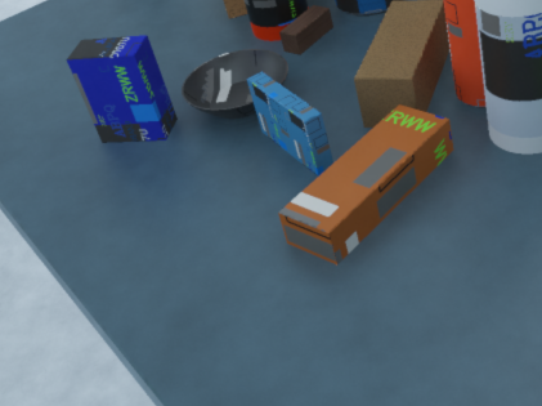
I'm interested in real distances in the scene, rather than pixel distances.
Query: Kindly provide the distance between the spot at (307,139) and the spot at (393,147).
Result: 68 mm
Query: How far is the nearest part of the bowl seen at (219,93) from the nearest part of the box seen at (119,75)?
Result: 11 mm
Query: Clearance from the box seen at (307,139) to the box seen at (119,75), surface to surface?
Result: 86 mm
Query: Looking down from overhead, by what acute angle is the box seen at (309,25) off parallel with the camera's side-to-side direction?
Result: 50°
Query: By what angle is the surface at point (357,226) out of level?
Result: 90°
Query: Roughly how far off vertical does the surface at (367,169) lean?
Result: 90°
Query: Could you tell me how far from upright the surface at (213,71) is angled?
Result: 39°
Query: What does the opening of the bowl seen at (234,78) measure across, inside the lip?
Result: 92 mm
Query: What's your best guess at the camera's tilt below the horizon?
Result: 37°
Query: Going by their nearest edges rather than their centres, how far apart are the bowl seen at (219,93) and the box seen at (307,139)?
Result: 9 mm
